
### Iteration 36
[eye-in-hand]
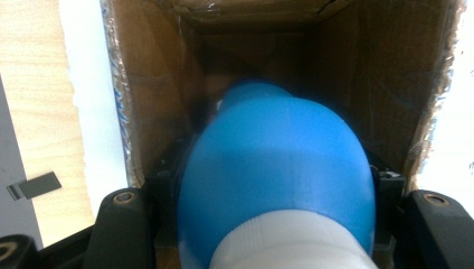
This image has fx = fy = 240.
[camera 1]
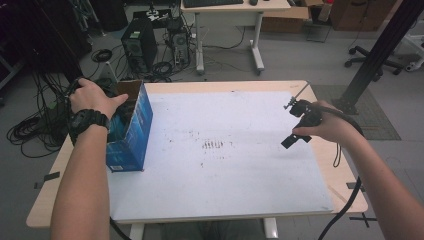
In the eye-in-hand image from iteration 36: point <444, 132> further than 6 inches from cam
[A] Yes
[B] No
[A]

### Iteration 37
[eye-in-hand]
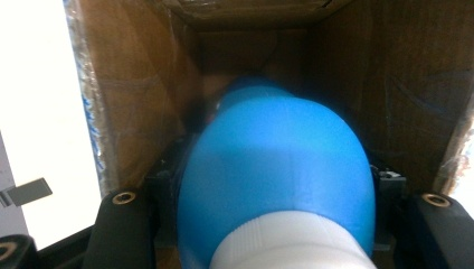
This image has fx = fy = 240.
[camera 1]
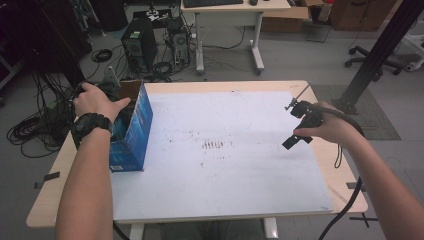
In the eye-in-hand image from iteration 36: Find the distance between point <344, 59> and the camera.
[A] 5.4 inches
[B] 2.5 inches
[A]
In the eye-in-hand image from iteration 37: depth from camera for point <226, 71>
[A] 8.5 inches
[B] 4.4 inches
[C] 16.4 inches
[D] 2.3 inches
[A]
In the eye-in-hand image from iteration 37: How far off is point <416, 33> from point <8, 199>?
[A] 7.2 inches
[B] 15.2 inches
[B]
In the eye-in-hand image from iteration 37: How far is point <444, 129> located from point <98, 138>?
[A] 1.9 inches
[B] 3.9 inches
[B]
